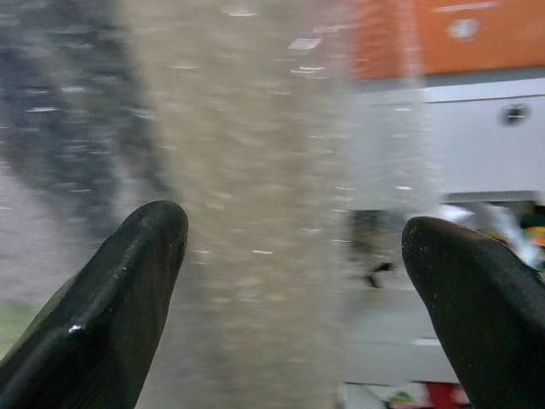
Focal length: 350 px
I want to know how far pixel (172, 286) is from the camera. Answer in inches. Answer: 3.6 in
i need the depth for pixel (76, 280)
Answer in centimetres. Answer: 6.2 cm
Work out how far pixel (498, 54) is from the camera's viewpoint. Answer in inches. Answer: 12.9 in
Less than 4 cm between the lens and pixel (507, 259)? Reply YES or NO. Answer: NO
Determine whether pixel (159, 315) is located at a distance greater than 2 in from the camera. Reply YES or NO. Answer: YES
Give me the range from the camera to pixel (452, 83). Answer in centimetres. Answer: 34.8 cm
